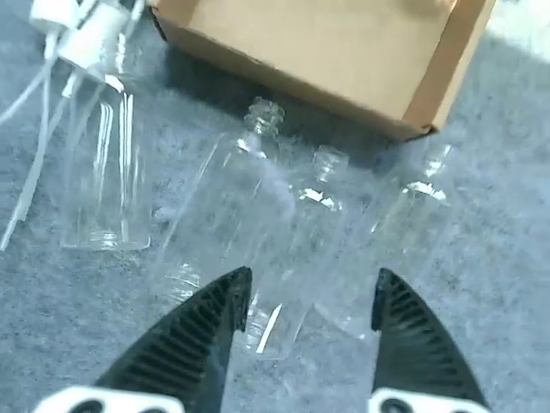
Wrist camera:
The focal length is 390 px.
Distance of the surface at (x=188, y=385) from the lens, in inches? A rough figure will do. Write numbers in words.

three inches

Work out how far the surface at (x=166, y=137) is from the surface at (x=266, y=314). [inches] A rough figure will do. Write numbers in words.

five inches

Give me the direct distance from the surface at (x=188, y=385) to the surface at (x=371, y=299). [inches] A rough figure will do. Write numbers in words.

six inches

how far away is the surface at (x=266, y=314) from the camera in this shot
[inches] A rough figure will do. Write numbers in words.

nine inches

If I'm looking through this camera, how far away is the surface at (x=187, y=101), in inches? A rough figure will do. Write numbers in words.

nine inches

What depth would a depth sensor at the camera report for the surface at (x=31, y=136), in inches? A rough figure will do. Write numbers in words.

nine inches

